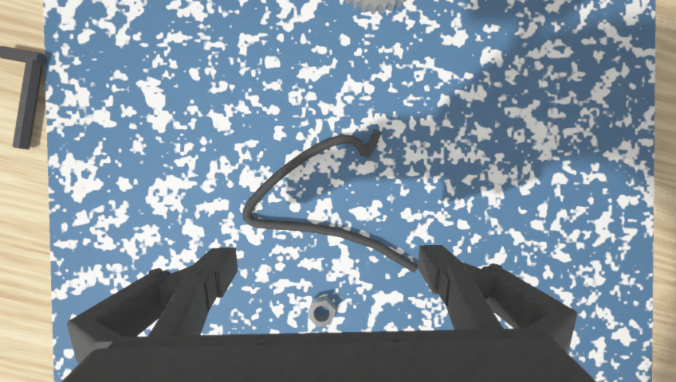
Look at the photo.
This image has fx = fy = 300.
(1) Is the nut at pixel column 321, row 319 in excess of 100 mm from the lens? Write 1 for yes and 0 for no.
Solution: 1
(2) How far back from the lens is the hex key at pixel column 26, row 92, in mm?
Solution: 186 mm.
(3) the depth at the point at column 17, row 134, in mm?
Solution: 186 mm.
